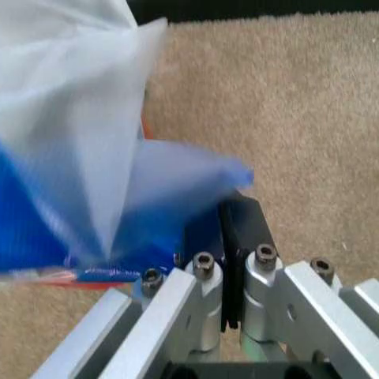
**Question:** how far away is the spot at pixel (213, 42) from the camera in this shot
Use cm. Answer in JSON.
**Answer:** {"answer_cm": 43.8}

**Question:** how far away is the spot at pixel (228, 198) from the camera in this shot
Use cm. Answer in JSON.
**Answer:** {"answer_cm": 12.1}

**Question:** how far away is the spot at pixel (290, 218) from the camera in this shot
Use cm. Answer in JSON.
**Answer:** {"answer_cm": 32.0}

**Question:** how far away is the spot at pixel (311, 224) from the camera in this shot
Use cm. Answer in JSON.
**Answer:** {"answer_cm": 31.3}

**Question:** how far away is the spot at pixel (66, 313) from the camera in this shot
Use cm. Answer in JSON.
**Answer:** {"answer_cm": 34.6}

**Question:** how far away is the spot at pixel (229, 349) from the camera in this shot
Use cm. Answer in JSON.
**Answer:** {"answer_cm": 29.6}

